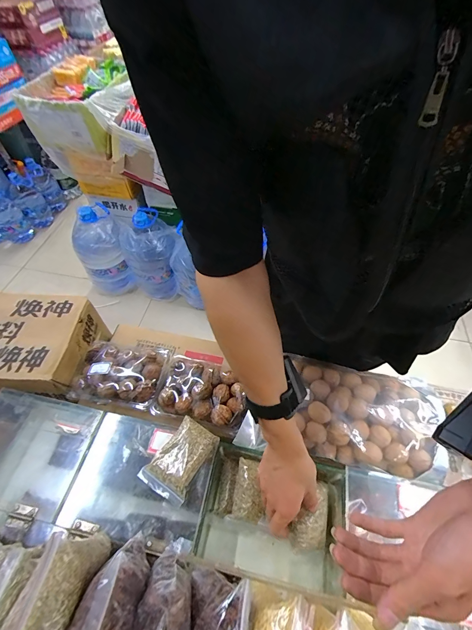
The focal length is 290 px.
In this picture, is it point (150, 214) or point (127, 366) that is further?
point (150, 214)

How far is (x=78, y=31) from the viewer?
1.584 m

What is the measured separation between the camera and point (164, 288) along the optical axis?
1.394 meters

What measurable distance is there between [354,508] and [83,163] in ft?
4.266

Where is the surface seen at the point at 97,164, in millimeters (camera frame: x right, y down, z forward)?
(-524, -568, 1098)

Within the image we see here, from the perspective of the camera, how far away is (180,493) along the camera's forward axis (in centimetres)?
41.7

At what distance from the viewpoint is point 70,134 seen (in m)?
0.962

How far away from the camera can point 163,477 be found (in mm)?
424

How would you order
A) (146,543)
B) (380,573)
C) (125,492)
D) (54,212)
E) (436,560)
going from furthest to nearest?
(54,212) → (125,492) → (146,543) → (380,573) → (436,560)

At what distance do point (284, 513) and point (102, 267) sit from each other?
3.999 ft

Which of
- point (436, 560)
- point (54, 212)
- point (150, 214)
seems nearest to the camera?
point (436, 560)

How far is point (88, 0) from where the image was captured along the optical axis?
156.5cm

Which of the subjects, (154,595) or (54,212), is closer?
(154,595)

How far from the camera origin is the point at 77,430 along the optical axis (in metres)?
0.483

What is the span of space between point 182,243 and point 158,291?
0.320 m

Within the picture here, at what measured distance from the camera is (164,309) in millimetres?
1394

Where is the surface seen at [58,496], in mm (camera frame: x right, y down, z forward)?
(-316, 324, 518)

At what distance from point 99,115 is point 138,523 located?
1115 millimetres

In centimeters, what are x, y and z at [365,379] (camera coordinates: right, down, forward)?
(24.1, 12.0, 54.0)

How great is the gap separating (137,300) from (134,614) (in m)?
1.277

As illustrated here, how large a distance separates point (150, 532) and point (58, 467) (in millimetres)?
211

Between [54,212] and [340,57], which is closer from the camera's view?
[340,57]

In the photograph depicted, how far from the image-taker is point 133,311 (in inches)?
55.53
